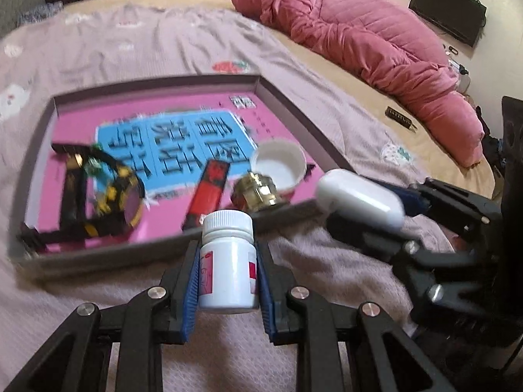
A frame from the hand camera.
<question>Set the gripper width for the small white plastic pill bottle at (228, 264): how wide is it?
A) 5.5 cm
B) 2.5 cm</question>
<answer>B</answer>
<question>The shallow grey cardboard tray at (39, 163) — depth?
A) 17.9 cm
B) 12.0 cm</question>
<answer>A</answer>
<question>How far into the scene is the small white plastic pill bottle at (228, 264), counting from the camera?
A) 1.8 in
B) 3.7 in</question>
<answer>B</answer>
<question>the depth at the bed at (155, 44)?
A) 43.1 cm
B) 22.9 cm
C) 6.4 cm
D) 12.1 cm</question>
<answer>A</answer>
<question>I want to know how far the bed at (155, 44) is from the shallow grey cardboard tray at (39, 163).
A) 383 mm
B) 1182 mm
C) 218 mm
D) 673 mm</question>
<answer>A</answer>
